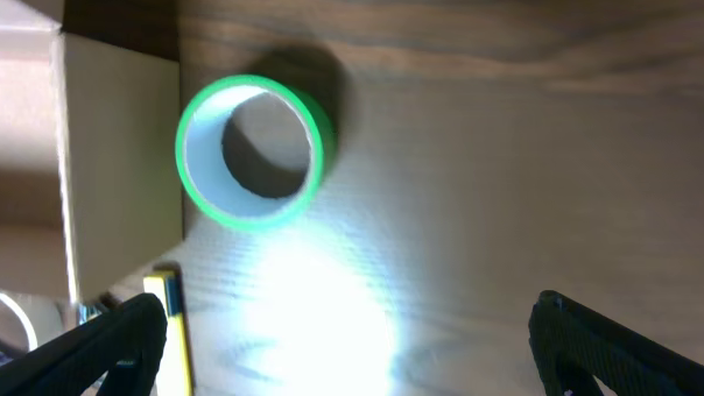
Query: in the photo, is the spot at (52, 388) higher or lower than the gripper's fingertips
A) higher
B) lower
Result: B) lower
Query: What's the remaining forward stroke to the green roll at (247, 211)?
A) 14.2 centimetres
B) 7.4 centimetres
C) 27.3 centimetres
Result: A) 14.2 centimetres
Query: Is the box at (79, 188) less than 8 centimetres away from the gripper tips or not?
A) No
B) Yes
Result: A) No
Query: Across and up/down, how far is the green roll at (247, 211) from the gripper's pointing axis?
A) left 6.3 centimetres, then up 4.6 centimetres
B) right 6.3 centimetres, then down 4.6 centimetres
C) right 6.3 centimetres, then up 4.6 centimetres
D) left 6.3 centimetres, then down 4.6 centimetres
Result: D) left 6.3 centimetres, then down 4.6 centimetres
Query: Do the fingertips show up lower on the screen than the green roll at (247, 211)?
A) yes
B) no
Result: A) yes
